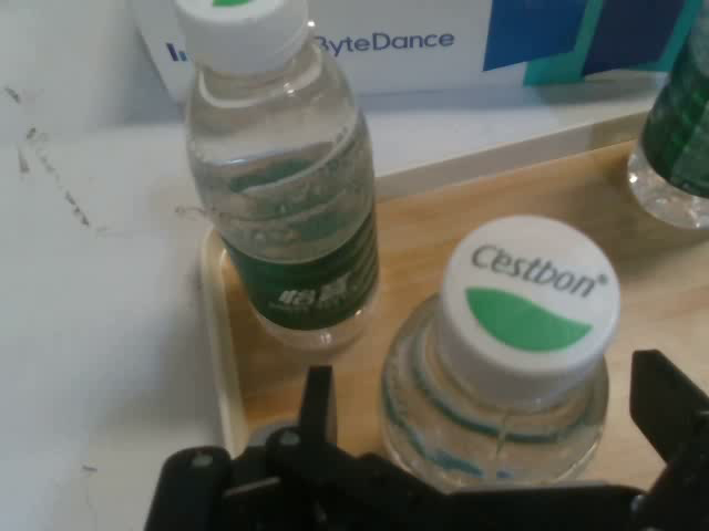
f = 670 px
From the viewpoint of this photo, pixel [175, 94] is 39.2 centimetres away.
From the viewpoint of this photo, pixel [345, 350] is 31.2 centimetres away.
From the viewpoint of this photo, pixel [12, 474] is 30.1 centimetres away.
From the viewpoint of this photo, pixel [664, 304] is 31.6 centimetres away.
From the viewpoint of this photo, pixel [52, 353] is 32.7 centimetres away.
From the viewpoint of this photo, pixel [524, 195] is 34.8 centimetres away.
